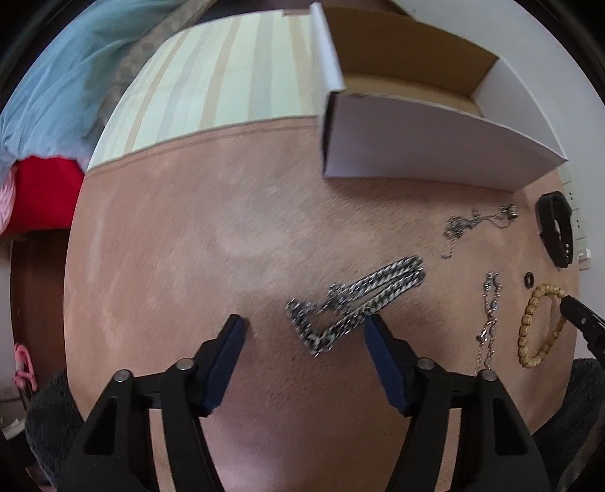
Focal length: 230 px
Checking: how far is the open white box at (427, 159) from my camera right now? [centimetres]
11.0
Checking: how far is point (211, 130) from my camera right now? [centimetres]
14.6
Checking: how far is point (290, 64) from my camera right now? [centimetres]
15.9
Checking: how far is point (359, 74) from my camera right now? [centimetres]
15.3
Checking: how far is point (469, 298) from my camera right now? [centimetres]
12.5
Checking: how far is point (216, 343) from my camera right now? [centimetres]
8.7
